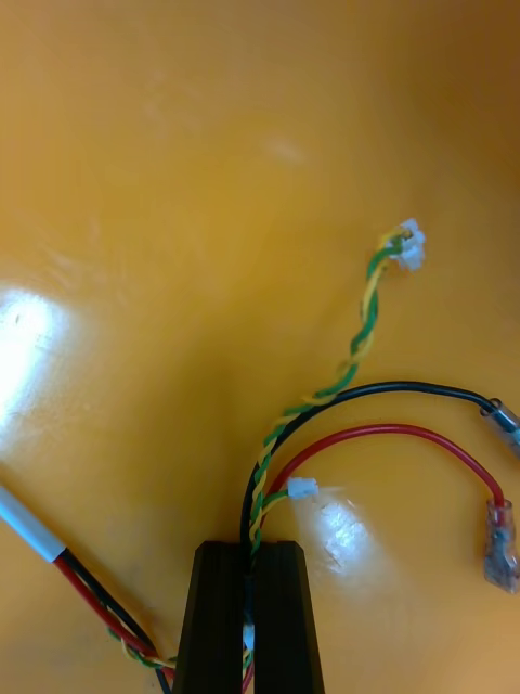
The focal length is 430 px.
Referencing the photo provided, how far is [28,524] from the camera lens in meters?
0.102

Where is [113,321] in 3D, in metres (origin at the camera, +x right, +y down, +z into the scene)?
(-0.029, -0.005, 0.089)

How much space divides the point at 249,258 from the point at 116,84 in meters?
0.039

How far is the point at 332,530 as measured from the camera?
107 mm

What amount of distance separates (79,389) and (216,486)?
39mm

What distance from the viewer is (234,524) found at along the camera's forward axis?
4.18 inches

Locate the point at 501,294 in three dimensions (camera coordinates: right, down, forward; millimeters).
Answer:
(54, -11, 91)

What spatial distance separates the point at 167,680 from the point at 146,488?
0.200 feet

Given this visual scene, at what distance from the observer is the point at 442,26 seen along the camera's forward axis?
74mm

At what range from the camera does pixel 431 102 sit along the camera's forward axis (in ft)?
0.257

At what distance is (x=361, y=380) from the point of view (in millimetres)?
96

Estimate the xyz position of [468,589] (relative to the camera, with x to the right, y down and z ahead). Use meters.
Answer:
(0.059, 0.065, 0.114)

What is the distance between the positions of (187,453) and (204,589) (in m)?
0.029

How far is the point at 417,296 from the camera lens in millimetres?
90

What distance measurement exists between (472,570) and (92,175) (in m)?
0.132

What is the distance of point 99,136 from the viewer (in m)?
0.078

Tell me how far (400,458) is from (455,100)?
7.6cm

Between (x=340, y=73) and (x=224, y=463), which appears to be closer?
(x=340, y=73)

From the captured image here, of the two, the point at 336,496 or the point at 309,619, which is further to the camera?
the point at 336,496

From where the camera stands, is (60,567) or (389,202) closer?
(389,202)

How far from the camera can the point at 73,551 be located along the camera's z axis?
107mm
